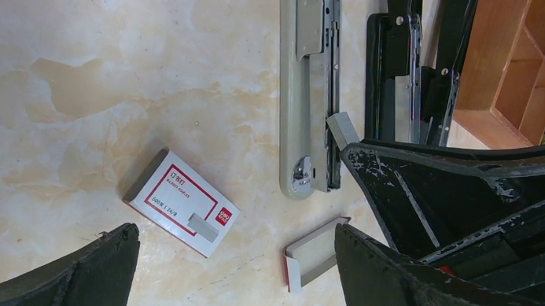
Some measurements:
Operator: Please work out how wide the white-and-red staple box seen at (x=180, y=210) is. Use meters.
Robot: approximately 0.038m
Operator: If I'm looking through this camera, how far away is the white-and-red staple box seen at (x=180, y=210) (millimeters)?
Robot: approximately 203mm
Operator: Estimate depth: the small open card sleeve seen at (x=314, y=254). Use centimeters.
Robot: approximately 28.8cm
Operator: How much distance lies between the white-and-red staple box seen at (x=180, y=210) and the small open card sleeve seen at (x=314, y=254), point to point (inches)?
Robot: approximately 5.4in
